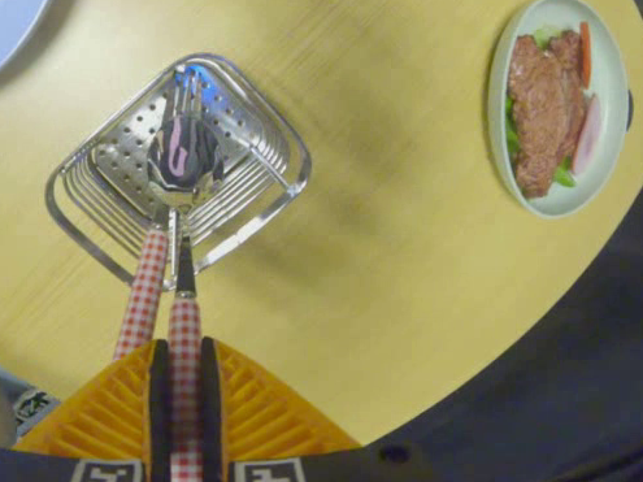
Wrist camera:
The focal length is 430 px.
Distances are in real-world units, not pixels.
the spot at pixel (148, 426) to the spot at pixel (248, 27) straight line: 25 cm
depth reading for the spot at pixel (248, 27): 24 cm
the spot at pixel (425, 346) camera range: 41 cm
